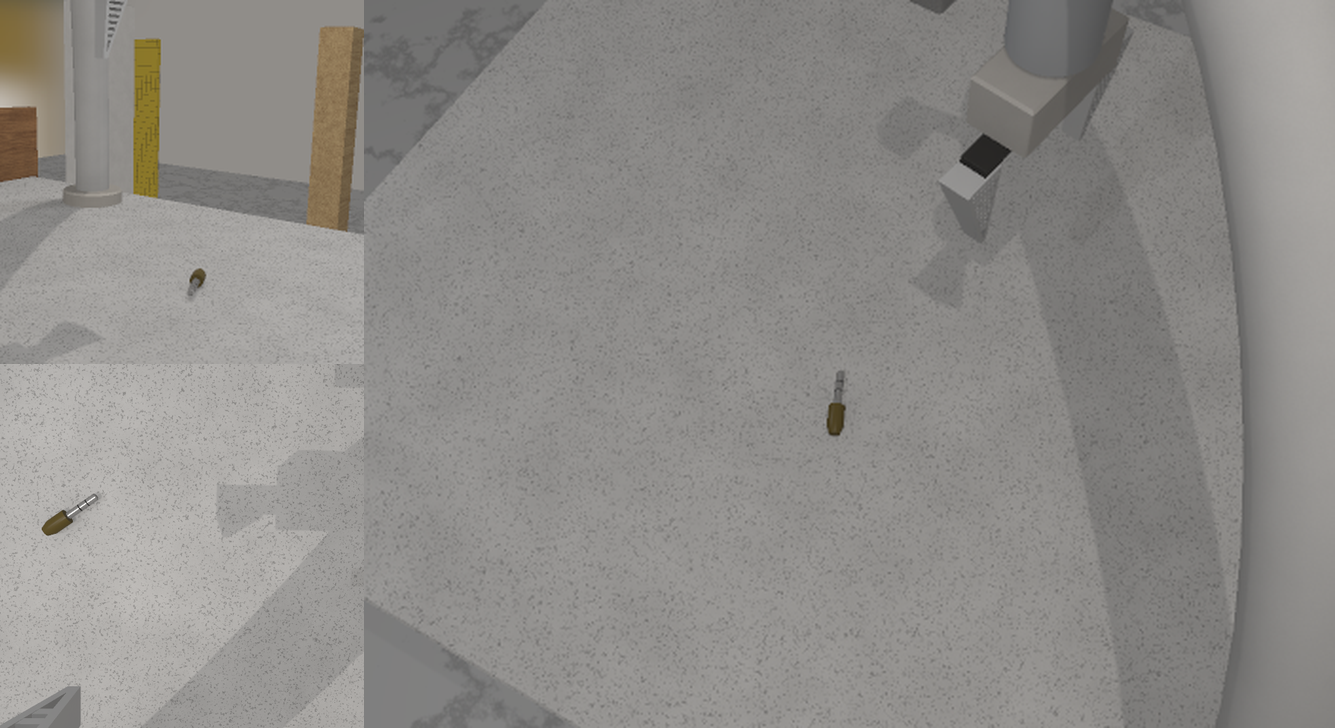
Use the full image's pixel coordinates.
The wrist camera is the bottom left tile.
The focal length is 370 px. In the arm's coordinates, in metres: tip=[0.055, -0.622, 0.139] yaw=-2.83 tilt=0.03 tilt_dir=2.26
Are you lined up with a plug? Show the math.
Plug: at (66, 516)
Spot straight below the gripper: (209, 577)
Gap right in the picture ≈ -0.121 m
Gap up in the picture ≈ 0.052 m
Picture right, in the arm's axes = (cos(yaw), sin(yaw)) = (cos(-2.83), sin(-2.83)) = (-0.952, -0.307)
Picture up, in the arm's axes = (-sin(yaw), cos(yaw)) = (0.307, -0.952)
Move = gap right * picture right + gap up * picture up = -0.121 * (-0.952, -0.307) + 0.052 * (0.307, -0.952) = (0.131, -0.012) m
New position = tip + move = (0.055, -0.622) + (0.131, -0.012) = (0.186, -0.634) m
Length of the move = sqrt(0.131^2 + (-0.012)^2) = 0.132 m
Lined up (within 0.02 m)? 0.132 >= 0.02, so no
